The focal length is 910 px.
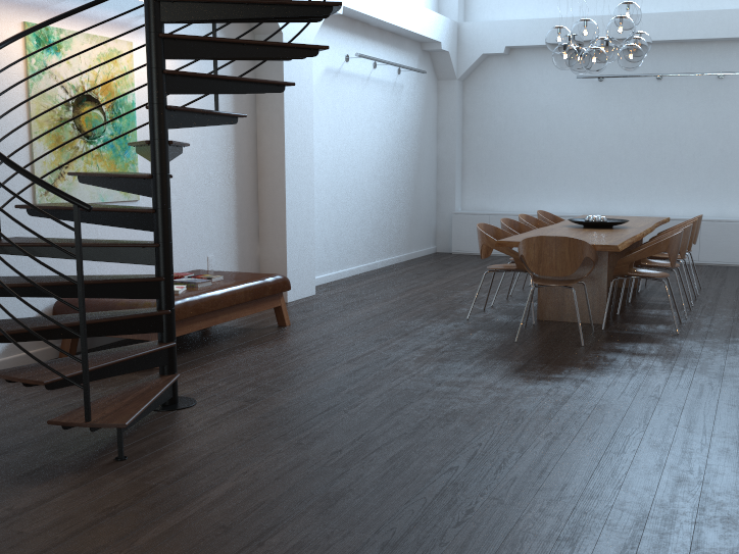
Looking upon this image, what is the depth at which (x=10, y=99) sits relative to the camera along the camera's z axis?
6.01m

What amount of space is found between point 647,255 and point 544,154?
6209 mm

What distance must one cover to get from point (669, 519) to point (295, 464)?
1671 millimetres

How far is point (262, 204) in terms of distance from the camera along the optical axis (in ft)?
29.1

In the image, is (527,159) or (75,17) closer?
(75,17)

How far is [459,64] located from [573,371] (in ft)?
26.9

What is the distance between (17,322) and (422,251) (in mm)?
9173

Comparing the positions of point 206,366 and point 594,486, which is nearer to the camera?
point 594,486

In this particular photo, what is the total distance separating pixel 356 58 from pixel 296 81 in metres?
2.13

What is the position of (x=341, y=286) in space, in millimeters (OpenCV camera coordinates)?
(-308, 104, 10050)

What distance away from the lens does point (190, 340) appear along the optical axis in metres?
7.06

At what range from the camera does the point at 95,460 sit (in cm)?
425

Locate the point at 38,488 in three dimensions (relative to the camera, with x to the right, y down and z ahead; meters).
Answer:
(-1.41, 0.90, 3.90)

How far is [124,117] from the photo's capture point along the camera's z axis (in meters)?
7.01

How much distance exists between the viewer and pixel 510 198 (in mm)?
13480

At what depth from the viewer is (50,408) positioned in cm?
515

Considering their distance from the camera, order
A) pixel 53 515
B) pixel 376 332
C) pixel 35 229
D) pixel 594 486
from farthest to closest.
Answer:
pixel 376 332
pixel 35 229
pixel 594 486
pixel 53 515

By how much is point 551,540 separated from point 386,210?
28.8ft

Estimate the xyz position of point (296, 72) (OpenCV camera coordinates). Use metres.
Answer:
(-0.70, -1.96, 8.85)

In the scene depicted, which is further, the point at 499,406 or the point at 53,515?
the point at 499,406

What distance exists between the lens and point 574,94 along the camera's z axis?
12.9 metres

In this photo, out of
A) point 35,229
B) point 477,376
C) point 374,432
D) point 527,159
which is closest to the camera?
point 374,432

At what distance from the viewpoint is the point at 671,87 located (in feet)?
40.6
